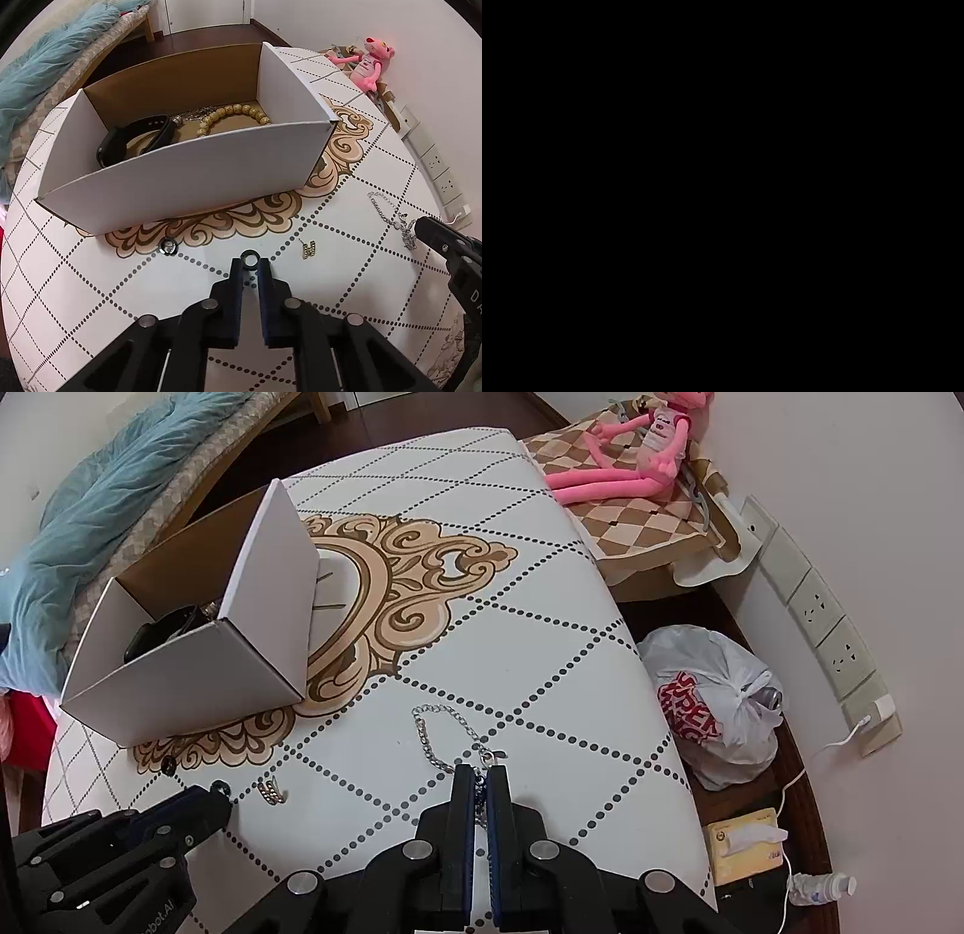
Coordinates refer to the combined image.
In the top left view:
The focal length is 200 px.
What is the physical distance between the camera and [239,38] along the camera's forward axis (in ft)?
4.583

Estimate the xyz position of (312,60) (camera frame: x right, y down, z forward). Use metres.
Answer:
(0.118, -0.235, 0.276)

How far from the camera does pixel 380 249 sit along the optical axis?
0.429 ft

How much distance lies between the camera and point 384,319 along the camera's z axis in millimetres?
103

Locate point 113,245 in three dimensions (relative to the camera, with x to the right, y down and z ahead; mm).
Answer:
(-101, 37, 133)

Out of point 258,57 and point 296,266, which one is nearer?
point 296,266

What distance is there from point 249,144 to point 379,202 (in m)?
0.133

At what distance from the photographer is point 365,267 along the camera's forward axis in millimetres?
125

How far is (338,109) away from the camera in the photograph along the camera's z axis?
0.209m

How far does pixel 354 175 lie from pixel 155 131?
0.193 metres

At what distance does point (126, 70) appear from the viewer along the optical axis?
0.437 ft

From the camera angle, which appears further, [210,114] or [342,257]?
[210,114]

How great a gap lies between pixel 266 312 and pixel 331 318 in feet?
0.092

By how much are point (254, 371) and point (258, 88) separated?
23.9cm

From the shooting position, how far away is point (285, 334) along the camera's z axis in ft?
0.205

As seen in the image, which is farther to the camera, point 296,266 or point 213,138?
point 296,266

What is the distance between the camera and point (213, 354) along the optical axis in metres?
0.099
